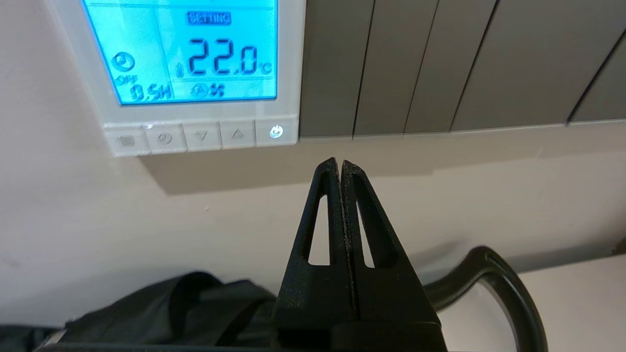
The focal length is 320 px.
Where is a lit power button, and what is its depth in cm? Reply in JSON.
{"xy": [277, 130], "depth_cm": 15.4}
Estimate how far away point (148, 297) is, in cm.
20.0
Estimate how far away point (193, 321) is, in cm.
19.6
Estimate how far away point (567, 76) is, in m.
0.176
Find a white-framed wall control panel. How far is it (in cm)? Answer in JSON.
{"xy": [288, 59], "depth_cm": 13.3}
